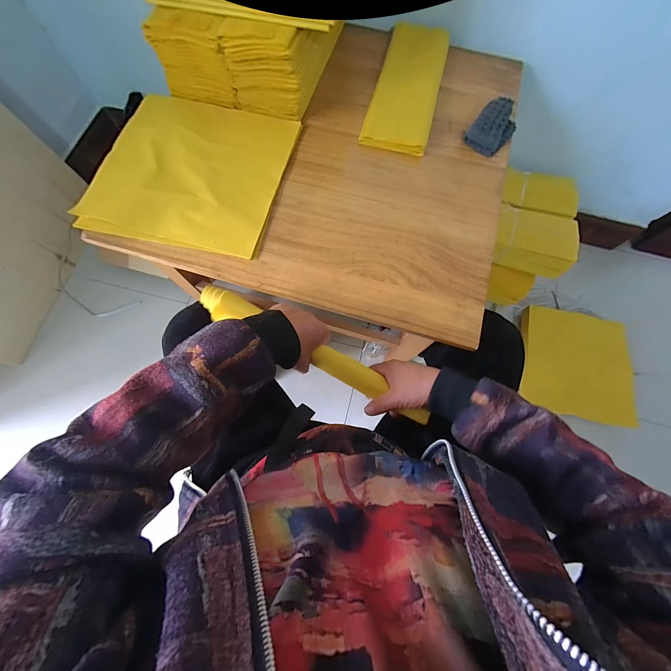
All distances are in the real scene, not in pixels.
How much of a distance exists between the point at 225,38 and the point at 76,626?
2.275 feet

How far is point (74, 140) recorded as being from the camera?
96.8 cm

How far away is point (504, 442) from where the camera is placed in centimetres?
29.8

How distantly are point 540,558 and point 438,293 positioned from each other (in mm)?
347

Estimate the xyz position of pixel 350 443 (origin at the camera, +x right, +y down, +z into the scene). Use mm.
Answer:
(18, 125, 329)

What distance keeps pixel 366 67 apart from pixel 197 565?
817 mm

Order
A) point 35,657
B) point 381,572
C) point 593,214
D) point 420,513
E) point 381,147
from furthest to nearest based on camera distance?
point 593,214
point 381,147
point 420,513
point 381,572
point 35,657

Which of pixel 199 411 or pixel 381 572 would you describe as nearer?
pixel 381 572

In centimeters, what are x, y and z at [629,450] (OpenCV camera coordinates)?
(107.6, 42.0, 104.2)

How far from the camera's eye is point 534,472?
27.6 centimetres

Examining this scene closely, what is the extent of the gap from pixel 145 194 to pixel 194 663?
0.586 meters

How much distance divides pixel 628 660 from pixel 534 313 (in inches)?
34.66

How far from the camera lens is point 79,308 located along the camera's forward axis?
0.909m

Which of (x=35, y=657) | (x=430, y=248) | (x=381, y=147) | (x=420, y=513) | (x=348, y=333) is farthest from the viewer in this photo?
(x=348, y=333)

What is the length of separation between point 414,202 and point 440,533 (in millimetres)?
480

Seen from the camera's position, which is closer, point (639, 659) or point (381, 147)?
point (639, 659)

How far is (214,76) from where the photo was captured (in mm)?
508

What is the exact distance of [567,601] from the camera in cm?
14.6

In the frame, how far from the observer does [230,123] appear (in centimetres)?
53.9

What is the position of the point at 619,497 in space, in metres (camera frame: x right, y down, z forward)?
(0.238, 0.135, 0.238)

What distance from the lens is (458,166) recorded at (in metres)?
0.523

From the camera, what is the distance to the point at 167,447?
23.2 cm

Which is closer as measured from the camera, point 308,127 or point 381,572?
point 381,572
